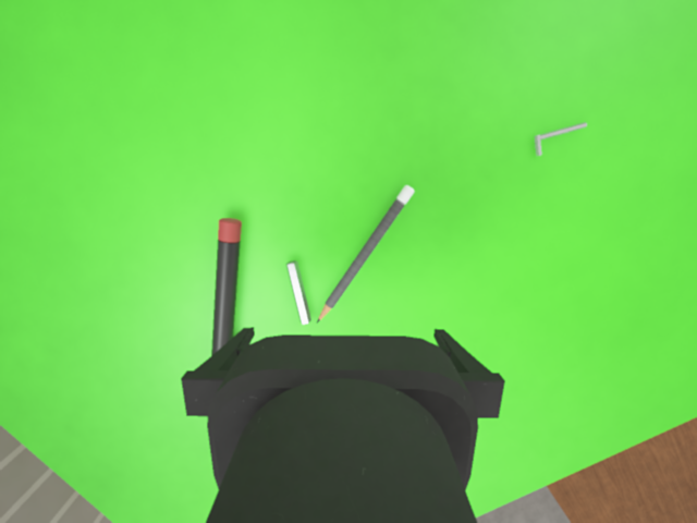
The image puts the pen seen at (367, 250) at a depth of 21.2 cm.
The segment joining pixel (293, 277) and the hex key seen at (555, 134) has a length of 19.4 cm.
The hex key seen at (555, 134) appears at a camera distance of 20.0 cm.
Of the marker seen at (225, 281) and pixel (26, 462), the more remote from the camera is pixel (26, 462).
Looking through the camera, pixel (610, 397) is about 26.2 cm away.
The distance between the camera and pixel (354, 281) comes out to 22.6 cm.
